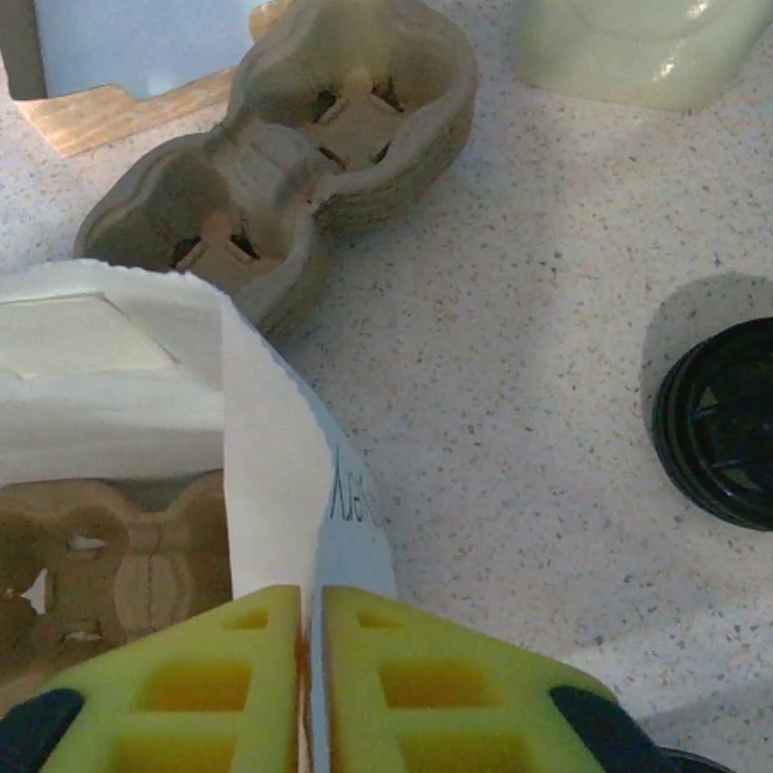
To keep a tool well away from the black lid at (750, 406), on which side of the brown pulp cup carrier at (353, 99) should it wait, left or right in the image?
left
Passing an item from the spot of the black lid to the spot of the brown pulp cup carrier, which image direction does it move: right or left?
left
